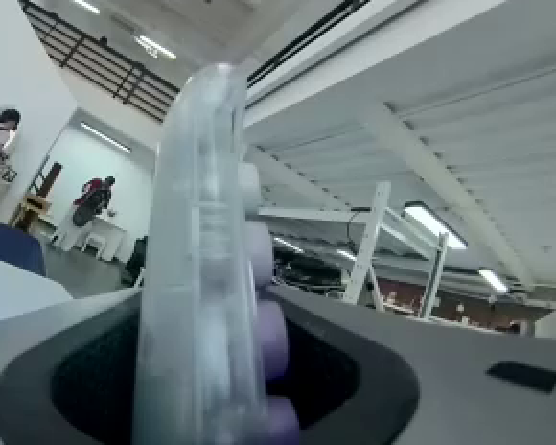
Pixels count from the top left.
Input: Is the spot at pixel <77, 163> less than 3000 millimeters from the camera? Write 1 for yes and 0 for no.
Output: 0
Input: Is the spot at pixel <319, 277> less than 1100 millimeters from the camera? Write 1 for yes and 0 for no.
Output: 0
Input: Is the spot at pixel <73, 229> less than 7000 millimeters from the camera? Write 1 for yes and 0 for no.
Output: 1
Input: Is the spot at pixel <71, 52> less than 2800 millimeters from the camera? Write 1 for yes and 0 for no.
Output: 0
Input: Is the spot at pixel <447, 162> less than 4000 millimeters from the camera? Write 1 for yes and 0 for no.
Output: 1
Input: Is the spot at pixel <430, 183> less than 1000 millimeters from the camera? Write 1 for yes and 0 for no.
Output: 0
